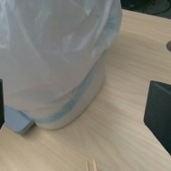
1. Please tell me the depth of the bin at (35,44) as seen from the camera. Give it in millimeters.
Looks like 171 mm.
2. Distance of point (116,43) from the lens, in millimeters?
Point (116,43) sits about 453 mm away.
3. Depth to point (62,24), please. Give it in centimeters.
Maybe 18.1 cm.
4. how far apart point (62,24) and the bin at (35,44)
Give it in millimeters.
~33 mm
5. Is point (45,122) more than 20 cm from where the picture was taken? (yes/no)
yes
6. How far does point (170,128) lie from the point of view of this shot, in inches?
It's roughly 3.5 in from the lens.
